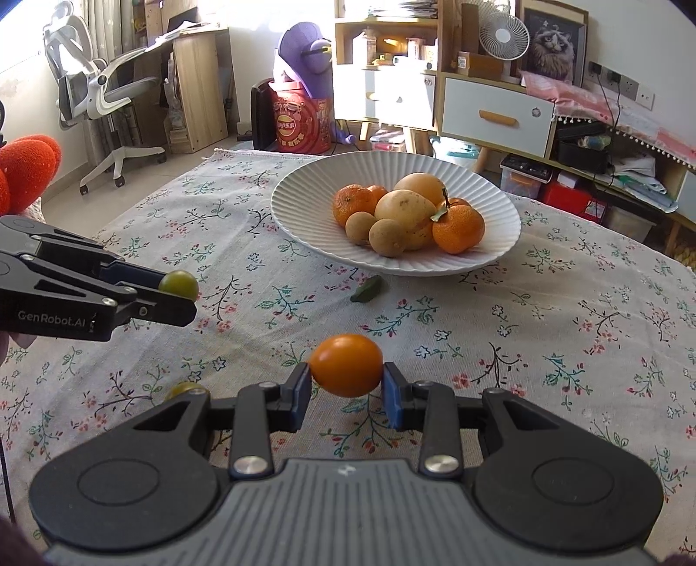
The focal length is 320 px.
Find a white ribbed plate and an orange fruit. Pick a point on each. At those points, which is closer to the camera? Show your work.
White ribbed plate: at (300, 201), depth ≈ 27.2 cm
Orange fruit: at (346, 362), depth ≈ 13.7 cm
Compare the depths: 13.7 < 27.2
Closer to the camera: orange fruit
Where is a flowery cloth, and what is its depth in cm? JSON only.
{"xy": [583, 321], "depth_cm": 19.7}
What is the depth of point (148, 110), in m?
1.508
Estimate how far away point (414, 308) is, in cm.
21.8
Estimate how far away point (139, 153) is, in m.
1.434
